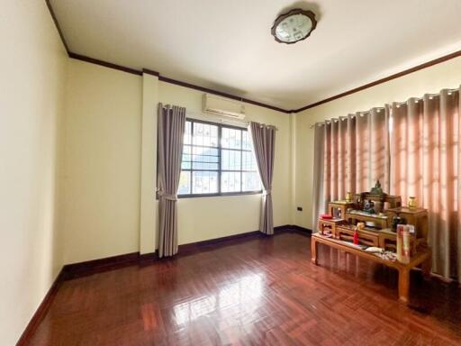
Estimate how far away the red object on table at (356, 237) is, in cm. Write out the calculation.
Endpoints: (355, 228), (355, 244)
True size ≈ 19.3 cm
Apparent size = 244 - 228 = 16 px
Focal length ≈ 190 px
Depth = focal length × true size / apparent size = 190 × 19.3 / 16 = 229.2 cm
